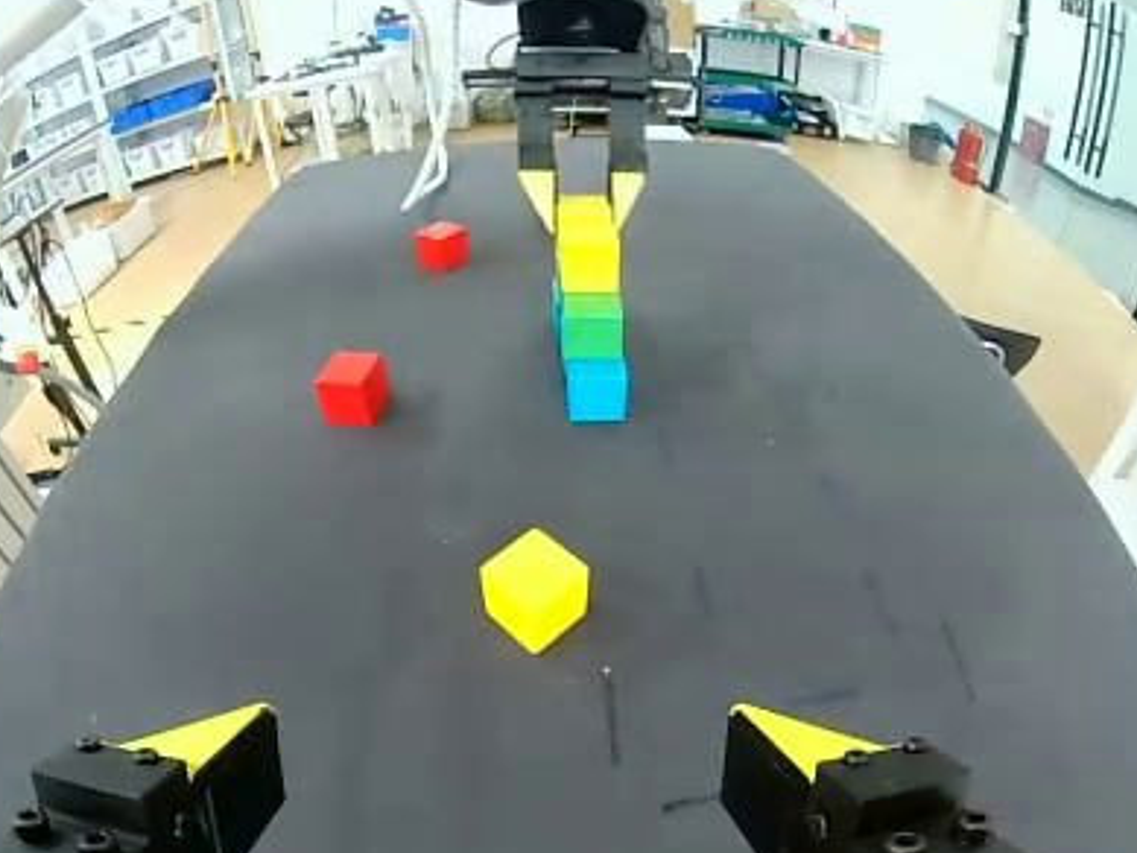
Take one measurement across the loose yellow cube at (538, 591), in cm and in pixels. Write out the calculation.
Actual span ≈ 4.2 cm
Endpoints: (499, 553), (574, 627)
Span in pixels = √((574 - 499)² + (627 - 553)²) = 105 px
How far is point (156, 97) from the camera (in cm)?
314.0
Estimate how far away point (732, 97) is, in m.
3.103
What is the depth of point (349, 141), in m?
3.324
